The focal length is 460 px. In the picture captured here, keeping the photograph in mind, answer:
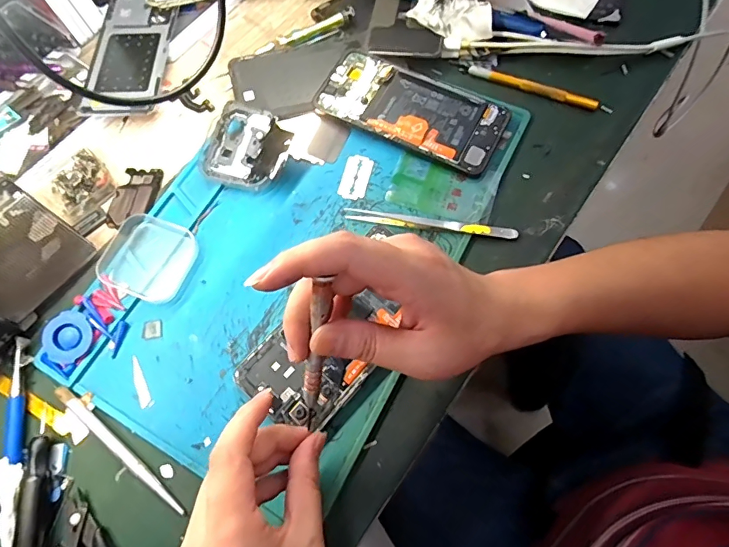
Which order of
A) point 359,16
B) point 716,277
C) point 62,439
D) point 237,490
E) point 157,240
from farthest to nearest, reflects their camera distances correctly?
point 359,16
point 157,240
point 62,439
point 716,277
point 237,490

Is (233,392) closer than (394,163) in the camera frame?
Yes

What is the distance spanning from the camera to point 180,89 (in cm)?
29.5

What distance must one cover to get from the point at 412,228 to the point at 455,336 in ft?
0.498

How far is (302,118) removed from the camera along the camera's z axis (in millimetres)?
412

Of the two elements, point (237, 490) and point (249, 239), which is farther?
point (249, 239)

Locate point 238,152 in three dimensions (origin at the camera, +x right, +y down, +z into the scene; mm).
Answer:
(-107, -103, 391)

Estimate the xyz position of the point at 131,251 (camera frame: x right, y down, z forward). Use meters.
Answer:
(-0.191, -0.018, 0.376)

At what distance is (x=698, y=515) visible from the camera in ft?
1.093

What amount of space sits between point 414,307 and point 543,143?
24.8 cm

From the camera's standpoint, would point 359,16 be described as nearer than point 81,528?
No

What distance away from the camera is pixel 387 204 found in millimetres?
381

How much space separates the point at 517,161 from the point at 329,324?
24.8 cm

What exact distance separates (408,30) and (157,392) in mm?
382

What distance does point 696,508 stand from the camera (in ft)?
1.103

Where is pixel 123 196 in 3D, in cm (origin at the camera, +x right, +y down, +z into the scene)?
(-21.2, -6.8, 40.4)

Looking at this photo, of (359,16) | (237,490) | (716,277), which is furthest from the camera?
(359,16)

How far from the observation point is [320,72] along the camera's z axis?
16.60 inches

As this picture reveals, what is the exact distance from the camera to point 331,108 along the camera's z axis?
0.407 meters

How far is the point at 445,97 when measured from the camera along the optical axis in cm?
39.9

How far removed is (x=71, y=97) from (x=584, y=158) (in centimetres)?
47.5

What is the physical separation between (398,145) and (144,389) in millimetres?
279

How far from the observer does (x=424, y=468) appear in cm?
54.5
